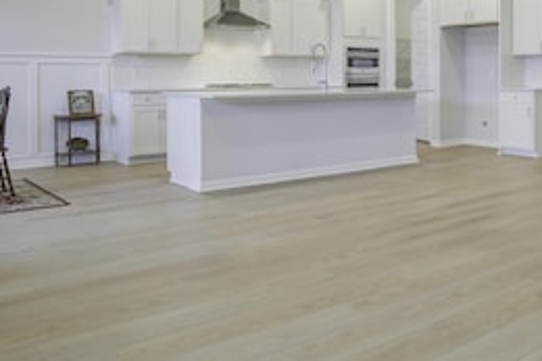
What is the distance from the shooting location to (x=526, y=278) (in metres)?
2.92

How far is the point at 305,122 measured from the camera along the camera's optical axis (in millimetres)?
5779

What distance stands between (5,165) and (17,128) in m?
1.52

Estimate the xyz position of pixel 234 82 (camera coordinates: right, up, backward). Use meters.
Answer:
(-0.49, 1.44, -8.39)

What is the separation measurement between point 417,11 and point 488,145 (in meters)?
2.29

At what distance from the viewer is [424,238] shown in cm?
368

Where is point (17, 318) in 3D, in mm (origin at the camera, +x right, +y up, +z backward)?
(-1056, -553, -2815)

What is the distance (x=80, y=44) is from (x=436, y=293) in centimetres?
587

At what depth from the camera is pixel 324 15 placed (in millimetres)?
8560

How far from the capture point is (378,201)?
4750 millimetres

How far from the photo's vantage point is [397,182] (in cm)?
554

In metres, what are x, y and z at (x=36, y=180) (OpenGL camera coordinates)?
(-2.28, 0.06, -6.26)

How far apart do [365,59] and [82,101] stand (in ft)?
13.1

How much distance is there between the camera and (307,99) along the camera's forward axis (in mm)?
5644

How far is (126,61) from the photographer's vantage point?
24.9 ft

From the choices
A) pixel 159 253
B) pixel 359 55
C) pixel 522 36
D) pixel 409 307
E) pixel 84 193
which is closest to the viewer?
pixel 409 307

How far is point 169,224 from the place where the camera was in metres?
4.29

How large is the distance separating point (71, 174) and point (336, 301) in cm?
452

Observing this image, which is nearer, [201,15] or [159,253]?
[159,253]

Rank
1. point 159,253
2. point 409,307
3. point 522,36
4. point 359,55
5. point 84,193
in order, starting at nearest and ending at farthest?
point 409,307 → point 159,253 → point 84,193 → point 522,36 → point 359,55

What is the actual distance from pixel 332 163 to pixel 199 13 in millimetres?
2999

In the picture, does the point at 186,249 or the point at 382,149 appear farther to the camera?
the point at 382,149

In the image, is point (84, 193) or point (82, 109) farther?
point (82, 109)
